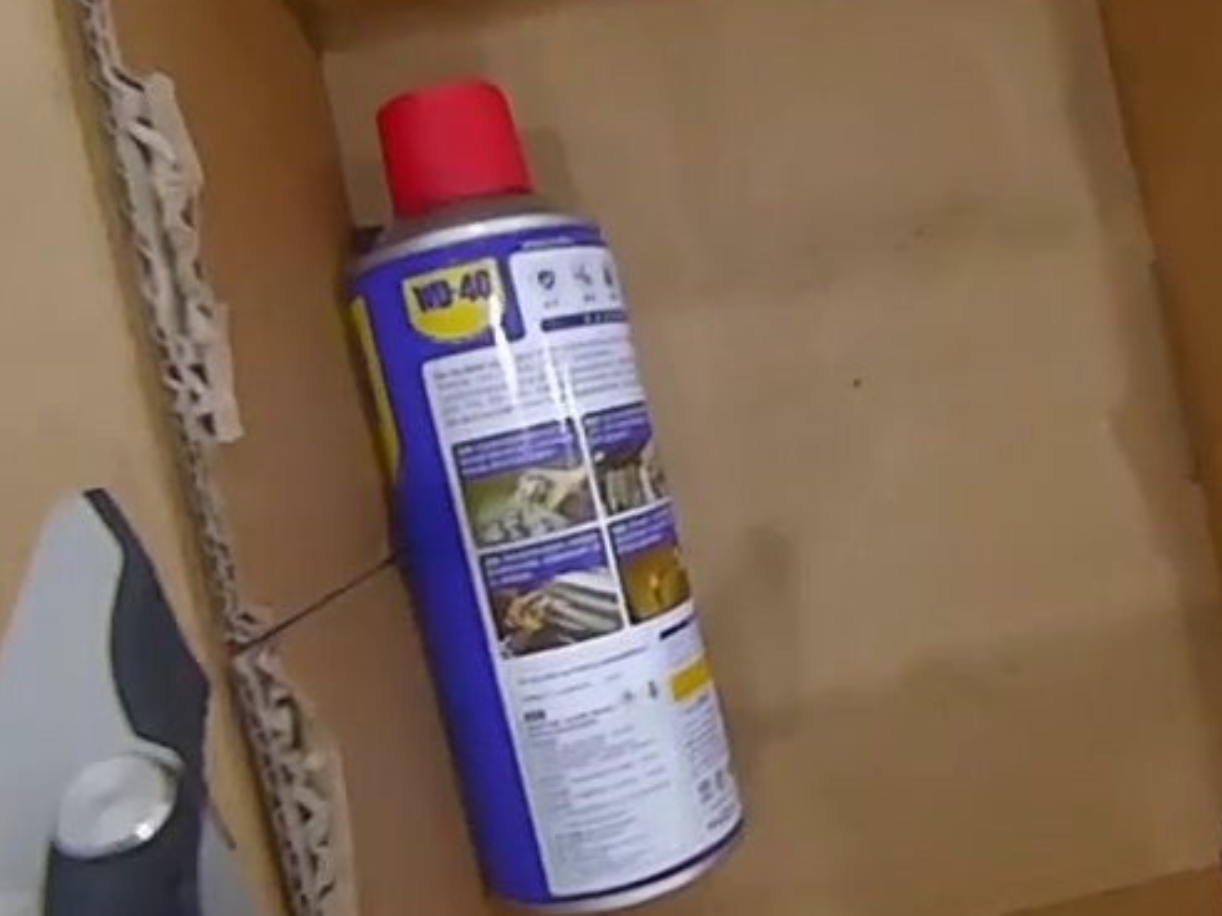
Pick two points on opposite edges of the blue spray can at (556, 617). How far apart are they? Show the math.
Physical size ≈ 19.3 cm
Endpoints: (431, 88), (626, 909)
Size in the image = sqrt((626 - 431)^2 + (909 - 88)^2) = 844 px
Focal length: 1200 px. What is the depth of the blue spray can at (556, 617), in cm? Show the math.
Depth = focal length * physical size / size in the image = 1200 * 19.3 / 844 = 27.4 cm
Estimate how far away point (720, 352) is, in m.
0.33
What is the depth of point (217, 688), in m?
0.17
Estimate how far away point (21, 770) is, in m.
0.09
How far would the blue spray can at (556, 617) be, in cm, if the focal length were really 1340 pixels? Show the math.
Depth = focal length * physical size / size in the image = 1340 * 19.3 / 844 = 30.6 cm
